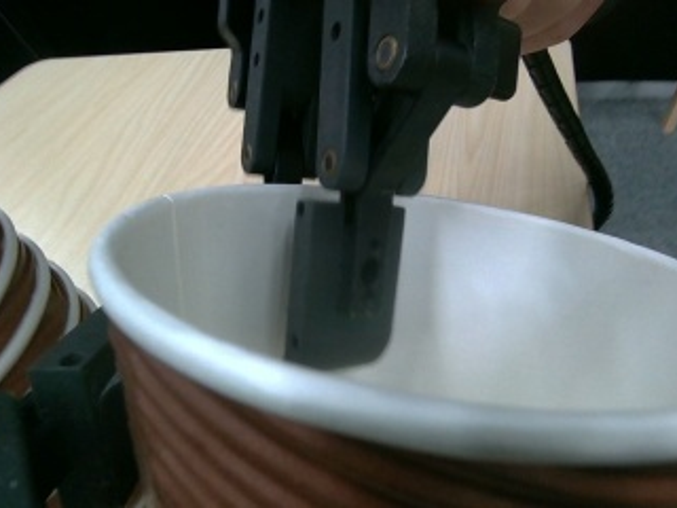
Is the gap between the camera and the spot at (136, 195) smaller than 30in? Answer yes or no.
yes
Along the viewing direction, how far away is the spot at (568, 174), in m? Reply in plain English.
The range from the camera to the spot at (568, 174) is 0.281m.
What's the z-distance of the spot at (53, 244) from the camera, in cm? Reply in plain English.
The distance from the camera to the spot at (53, 244) is 32.3cm.
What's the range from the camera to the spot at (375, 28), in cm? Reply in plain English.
The depth of the spot at (375, 28) is 7.7cm.
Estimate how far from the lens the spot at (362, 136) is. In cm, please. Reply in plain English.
From the viewpoint of this photo, the spot at (362, 136) is 8.4cm away.
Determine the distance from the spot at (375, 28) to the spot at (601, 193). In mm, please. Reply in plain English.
The 3D distance between the spot at (375, 28) and the spot at (601, 193) comes to 241mm.
